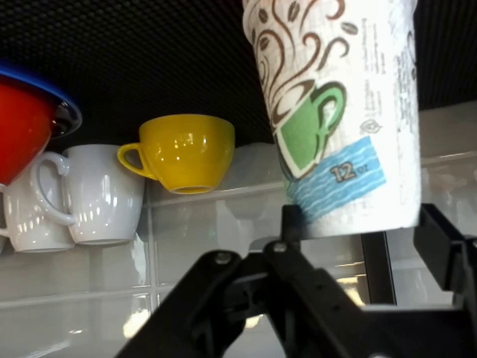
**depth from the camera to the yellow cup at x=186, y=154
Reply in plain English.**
In camera coordinates, the yellow cup at x=186, y=154 has a depth of 13.1 in.

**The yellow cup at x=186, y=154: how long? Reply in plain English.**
The longest visible dimension of the yellow cup at x=186, y=154 is 4.5 in.

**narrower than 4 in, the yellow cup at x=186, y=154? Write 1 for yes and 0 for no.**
1

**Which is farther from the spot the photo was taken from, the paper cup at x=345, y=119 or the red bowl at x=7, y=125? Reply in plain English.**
When the paper cup at x=345, y=119 and the red bowl at x=7, y=125 are compared by camera distance, the farther is the red bowl.

